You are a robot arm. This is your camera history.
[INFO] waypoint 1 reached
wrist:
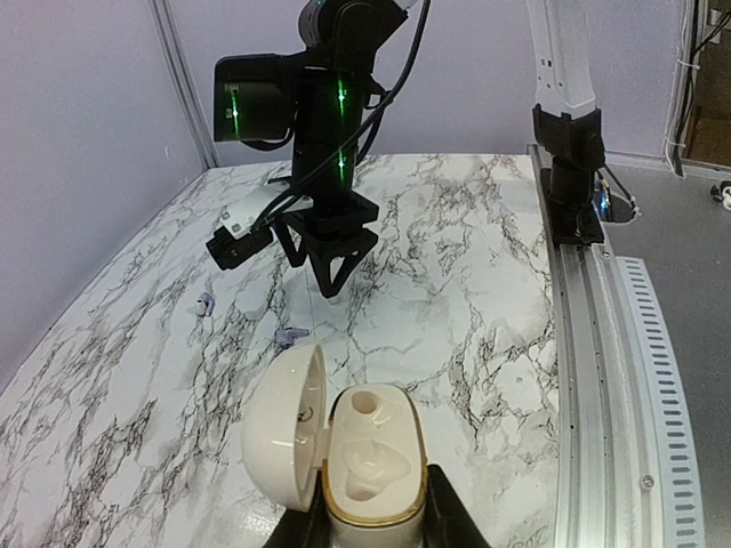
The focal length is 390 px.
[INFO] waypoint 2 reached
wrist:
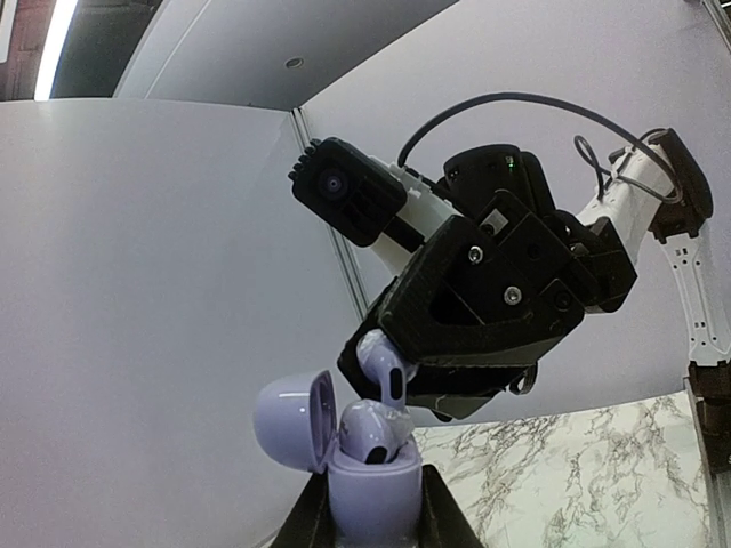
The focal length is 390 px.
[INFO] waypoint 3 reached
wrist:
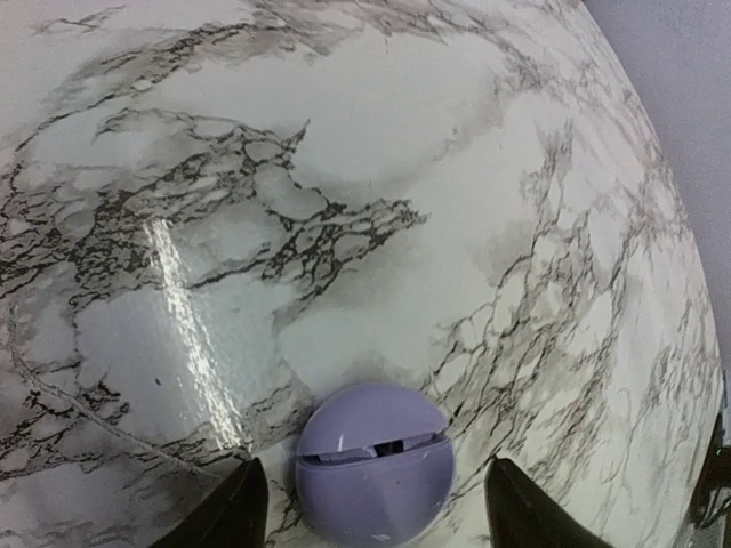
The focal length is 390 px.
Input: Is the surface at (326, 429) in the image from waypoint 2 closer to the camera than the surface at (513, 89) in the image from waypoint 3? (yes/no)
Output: Yes
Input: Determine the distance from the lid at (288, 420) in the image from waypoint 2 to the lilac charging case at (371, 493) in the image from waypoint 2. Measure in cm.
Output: 2.3
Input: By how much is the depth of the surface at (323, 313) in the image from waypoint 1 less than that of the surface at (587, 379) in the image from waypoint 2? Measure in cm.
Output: 31.3
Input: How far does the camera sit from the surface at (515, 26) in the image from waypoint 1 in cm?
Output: 52.2
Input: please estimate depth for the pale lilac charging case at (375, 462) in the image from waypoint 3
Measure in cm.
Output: 9.4
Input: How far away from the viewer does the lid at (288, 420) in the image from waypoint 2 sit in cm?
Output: 7.6
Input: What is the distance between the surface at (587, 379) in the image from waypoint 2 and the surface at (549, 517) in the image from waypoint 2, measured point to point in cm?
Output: 37.4
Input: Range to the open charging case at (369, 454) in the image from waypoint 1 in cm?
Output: 8.1
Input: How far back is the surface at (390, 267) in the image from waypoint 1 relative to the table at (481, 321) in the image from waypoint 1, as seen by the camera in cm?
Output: 8.3
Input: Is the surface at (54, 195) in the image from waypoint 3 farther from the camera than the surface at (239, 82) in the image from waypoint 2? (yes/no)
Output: No
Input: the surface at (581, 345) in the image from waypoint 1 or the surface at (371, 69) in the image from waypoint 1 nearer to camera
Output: surface at (371, 69) in the image from waypoint 1
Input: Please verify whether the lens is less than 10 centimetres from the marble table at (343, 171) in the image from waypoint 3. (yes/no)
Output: No
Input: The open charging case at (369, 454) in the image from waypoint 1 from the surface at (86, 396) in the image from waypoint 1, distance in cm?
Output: 45.4
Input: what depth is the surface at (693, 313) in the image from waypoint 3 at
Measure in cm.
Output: 36.3
